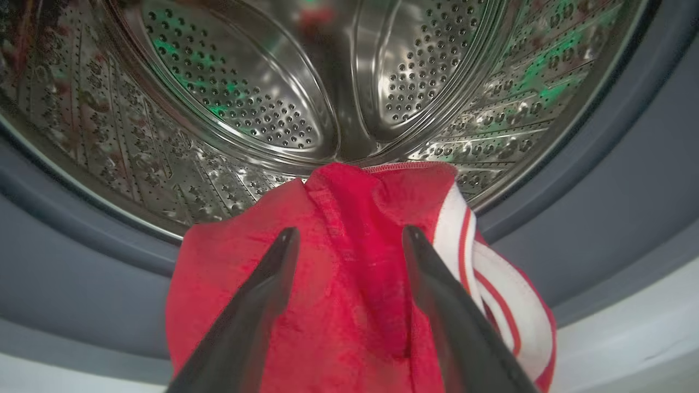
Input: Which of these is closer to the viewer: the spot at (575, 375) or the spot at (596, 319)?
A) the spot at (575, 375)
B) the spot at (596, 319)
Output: B
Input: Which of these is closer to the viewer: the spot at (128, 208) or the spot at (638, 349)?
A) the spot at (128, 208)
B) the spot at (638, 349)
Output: B
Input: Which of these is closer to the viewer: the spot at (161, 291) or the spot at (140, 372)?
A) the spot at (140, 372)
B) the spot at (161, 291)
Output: A
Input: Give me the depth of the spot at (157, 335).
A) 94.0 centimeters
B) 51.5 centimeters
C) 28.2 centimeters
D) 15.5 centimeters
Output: D
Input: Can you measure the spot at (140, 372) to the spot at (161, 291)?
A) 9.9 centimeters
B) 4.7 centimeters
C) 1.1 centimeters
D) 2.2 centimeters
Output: B
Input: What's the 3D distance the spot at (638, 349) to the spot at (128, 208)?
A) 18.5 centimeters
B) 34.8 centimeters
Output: B
